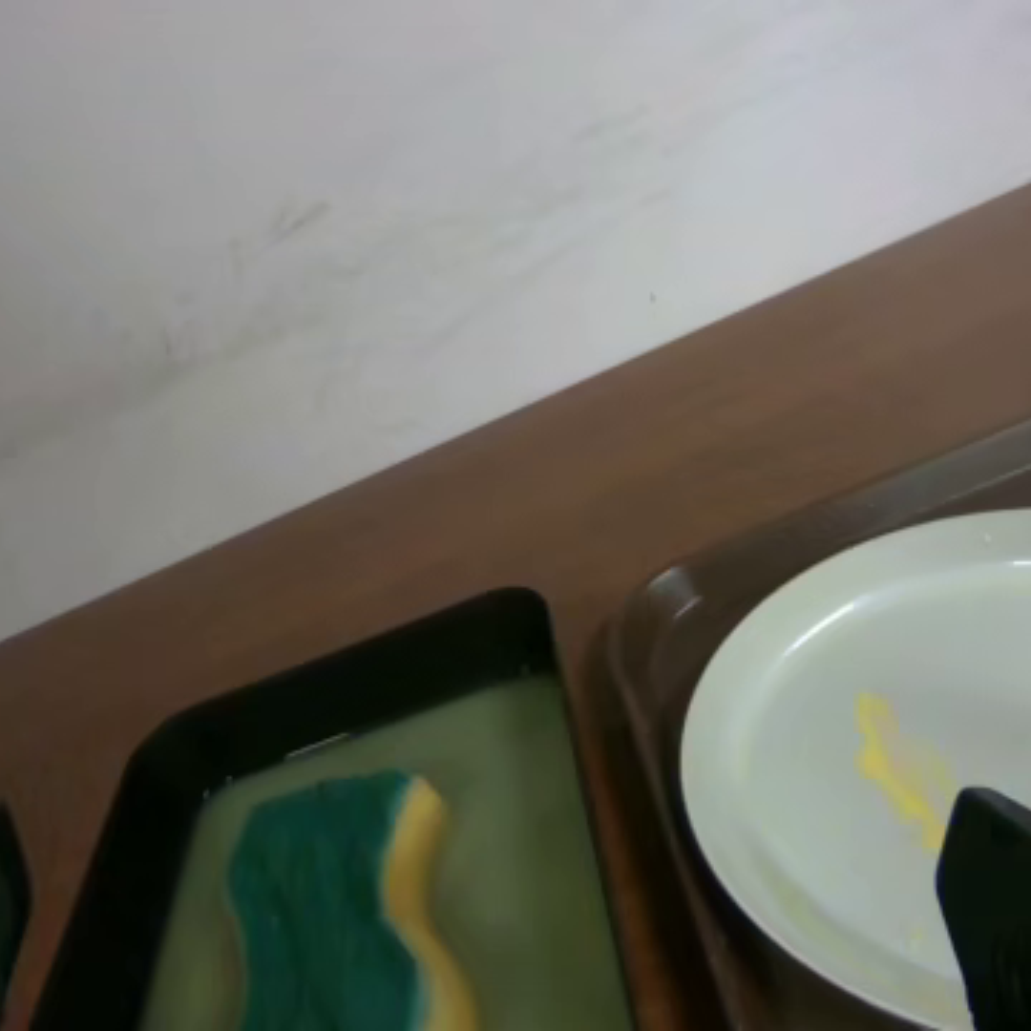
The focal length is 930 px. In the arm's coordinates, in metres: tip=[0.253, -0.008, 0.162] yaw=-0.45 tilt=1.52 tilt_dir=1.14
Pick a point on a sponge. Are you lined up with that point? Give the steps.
Sponge: pixel (350, 963)
Going straight down, the gripper lands: below the image
Offset right in the image ≈ -0.099 m
Offset up in the image ≈ 0.102 m
Image right, in the arm's axes = (cos(yaw), sin(yaw)) = (cos(-0.45), sin(-0.45)) = (0.900, -0.435)
Image up, in the arm's axes = (-sin(yaw), cos(yaw)) = (0.435, 0.900)
Move = offset right × image right + offset up × image up = -0.099 × (0.900, -0.435) + 0.102 × (0.435, 0.900) = (-0.045, 0.135) m
Target = tip + move = (0.253, -0.008) + (-0.045, 0.135) = (0.208, 0.127) m
Distance to move = √((-0.045)² + 0.135²) = 0.142 m
Lined up (within 0.02 m)? 0.142 ≥ 0.02, so no
